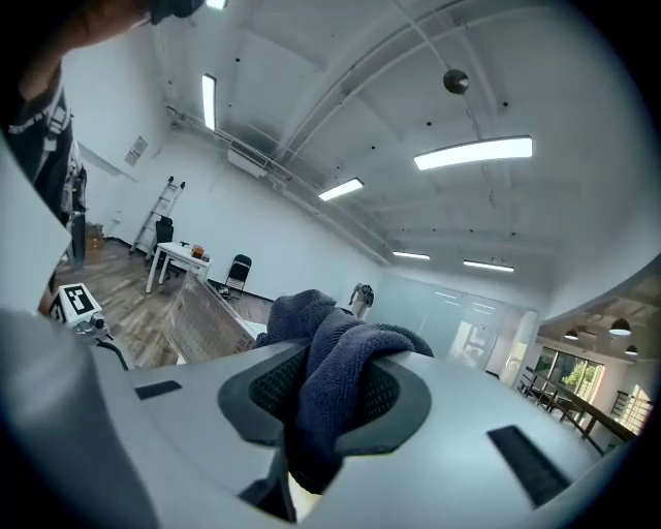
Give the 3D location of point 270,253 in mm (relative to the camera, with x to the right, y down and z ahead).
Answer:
(-1579, -252, 4083)

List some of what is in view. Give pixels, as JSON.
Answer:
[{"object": "cloth", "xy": [331, 363]}]

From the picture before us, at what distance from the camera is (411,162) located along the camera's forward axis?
2365 millimetres

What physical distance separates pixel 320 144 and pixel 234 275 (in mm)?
3654

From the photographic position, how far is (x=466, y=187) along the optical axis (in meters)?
2.203

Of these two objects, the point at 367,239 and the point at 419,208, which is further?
the point at 367,239

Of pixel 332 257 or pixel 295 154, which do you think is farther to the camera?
pixel 332 257

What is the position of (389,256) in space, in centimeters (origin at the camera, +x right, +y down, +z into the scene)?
(239.5, -24.1, 583.0)

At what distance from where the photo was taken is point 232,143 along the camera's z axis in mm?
2502

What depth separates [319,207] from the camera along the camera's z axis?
415.1 centimetres

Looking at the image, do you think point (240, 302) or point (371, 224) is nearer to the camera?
point (240, 302)

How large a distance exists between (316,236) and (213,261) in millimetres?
2922

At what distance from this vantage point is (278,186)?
11.609ft

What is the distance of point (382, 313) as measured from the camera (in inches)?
213.09

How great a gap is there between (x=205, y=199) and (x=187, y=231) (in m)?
0.876

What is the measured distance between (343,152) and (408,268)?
446.2 centimetres

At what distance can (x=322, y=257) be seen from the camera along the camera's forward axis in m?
4.875

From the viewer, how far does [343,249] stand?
5.194 meters
